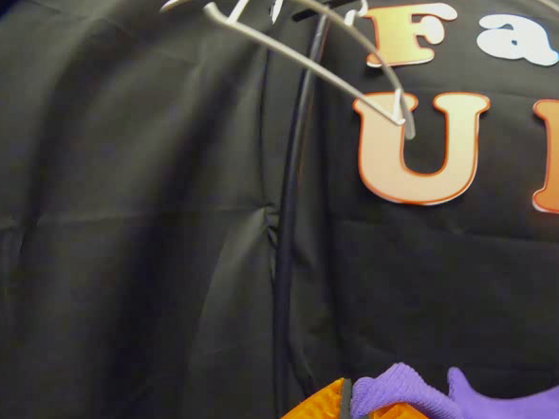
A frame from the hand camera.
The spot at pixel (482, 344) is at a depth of 49.4cm.
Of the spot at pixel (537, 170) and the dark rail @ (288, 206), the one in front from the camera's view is the dark rail @ (288, 206).
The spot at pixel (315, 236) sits 74.7cm from the camera.
